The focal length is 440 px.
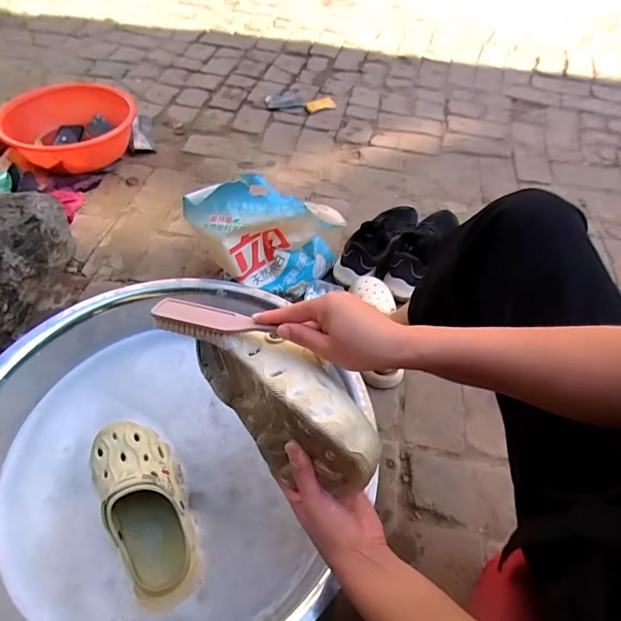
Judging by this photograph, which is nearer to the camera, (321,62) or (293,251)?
(293,251)

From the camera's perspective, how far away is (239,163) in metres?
1.335

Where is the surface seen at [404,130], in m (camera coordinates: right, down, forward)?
(0.318, -0.611, 1.479)

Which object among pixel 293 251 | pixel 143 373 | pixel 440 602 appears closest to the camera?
pixel 440 602

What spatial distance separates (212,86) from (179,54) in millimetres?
314

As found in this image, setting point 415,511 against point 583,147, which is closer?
point 415,511

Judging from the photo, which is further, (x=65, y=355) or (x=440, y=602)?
(x=65, y=355)

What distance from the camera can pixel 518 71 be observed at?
185.2 cm

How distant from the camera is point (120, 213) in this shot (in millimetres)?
1188

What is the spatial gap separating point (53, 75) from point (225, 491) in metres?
1.709

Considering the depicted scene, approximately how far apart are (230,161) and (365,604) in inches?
48.38

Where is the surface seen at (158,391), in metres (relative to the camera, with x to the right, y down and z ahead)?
(-0.273, 0.146, 0.785)

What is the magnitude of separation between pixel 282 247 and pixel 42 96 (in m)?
0.954

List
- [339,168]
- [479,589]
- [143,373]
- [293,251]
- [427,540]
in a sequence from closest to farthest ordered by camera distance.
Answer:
[479,589] → [427,540] → [143,373] → [293,251] → [339,168]

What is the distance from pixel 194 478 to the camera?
692 millimetres

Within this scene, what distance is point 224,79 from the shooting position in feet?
5.389

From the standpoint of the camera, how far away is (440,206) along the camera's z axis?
1.293m

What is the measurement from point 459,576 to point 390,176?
3.477 feet

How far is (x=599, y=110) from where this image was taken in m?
1.652

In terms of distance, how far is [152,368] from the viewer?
2.645 ft

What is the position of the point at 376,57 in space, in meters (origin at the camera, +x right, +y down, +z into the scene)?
(0.285, -1.092, 1.879)

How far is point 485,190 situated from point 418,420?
80.4 cm

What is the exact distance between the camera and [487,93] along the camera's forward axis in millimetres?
1717
